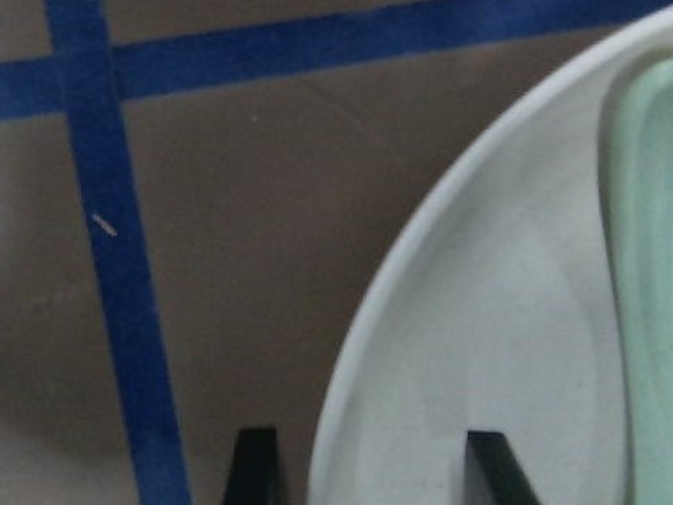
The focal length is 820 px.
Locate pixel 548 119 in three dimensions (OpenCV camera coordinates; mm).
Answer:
(43, -27, 167)

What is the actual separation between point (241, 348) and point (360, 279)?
0.096ft

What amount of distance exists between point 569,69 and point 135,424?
118 millimetres

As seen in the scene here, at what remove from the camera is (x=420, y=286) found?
166 mm

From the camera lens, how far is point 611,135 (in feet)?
0.551

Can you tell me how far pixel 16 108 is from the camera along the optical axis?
0.150 metres

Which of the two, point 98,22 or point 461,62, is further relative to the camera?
point 461,62

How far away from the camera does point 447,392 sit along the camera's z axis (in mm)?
172

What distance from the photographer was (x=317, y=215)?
17.2 cm

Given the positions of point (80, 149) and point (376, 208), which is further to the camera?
point (376, 208)

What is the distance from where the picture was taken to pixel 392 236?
0.178 metres

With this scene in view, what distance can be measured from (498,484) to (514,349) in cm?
4.1

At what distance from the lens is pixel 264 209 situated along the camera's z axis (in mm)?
168

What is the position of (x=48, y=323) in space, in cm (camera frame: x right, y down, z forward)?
(-5.7, 1.4, 16.1)

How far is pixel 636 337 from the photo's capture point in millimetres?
181

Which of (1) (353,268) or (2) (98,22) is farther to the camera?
(1) (353,268)

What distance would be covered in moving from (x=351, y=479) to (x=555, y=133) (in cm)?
8.1

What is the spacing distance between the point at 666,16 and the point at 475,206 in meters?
0.060

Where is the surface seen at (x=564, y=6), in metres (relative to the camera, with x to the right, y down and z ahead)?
(0.049, -0.053, 0.177)

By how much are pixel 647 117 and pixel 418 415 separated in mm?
76

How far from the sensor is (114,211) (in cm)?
15.9
